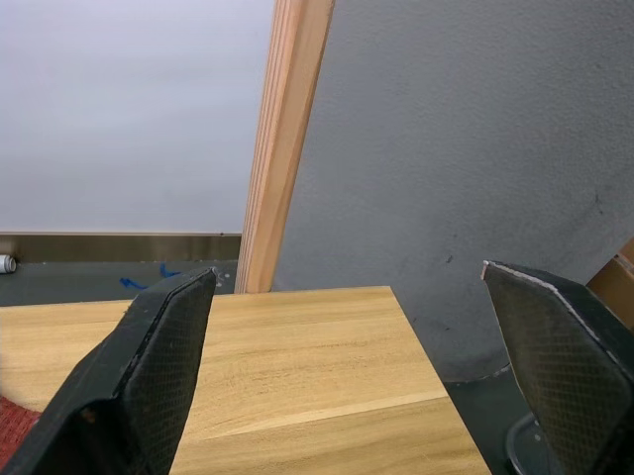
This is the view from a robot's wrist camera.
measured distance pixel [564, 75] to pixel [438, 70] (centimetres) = 19
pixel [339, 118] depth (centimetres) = 49
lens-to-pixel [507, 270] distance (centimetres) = 9
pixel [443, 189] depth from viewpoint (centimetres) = 61
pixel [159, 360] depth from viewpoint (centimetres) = 7
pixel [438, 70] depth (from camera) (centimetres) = 48
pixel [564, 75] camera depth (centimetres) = 52
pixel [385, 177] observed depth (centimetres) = 57
